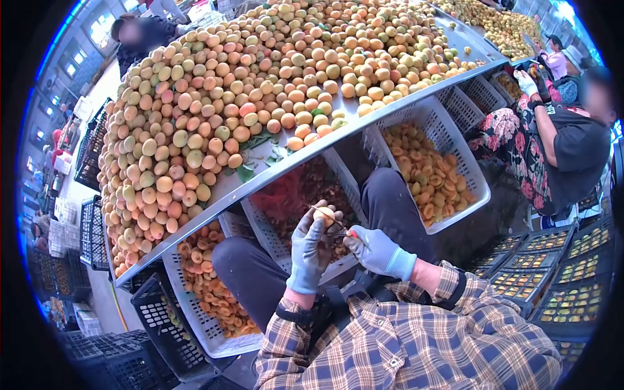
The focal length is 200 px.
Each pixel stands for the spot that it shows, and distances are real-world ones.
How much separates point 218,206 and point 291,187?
1.176ft

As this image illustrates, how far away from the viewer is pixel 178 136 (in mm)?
411

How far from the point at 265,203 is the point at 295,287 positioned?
17.82 inches

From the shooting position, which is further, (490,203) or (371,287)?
(490,203)

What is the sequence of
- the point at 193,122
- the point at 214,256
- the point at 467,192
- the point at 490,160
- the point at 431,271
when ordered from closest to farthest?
the point at 431,271
the point at 214,256
the point at 193,122
the point at 467,192
the point at 490,160

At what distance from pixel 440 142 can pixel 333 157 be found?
0.528 meters

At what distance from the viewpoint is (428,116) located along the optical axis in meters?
0.806

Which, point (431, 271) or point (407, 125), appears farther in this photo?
point (407, 125)

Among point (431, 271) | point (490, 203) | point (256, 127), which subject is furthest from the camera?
point (490, 203)

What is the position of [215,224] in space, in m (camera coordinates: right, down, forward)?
(-0.428, 0.141, 0.701)

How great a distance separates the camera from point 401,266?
0.302 meters

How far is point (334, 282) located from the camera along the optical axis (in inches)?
32.17

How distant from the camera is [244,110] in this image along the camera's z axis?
504mm

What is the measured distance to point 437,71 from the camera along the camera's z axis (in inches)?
21.10

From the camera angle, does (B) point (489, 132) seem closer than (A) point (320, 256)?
No

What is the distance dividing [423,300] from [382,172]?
299 millimetres

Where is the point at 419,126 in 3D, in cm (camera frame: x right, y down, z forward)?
(48.2, -31.3, 89.2)

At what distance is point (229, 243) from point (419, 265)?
38.6cm

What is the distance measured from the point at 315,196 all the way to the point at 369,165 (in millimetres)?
303

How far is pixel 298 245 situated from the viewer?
35.1 centimetres

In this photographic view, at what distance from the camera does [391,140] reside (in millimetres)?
835

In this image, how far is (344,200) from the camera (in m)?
0.824

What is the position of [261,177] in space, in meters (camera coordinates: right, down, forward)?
(-0.142, -0.026, 0.445)
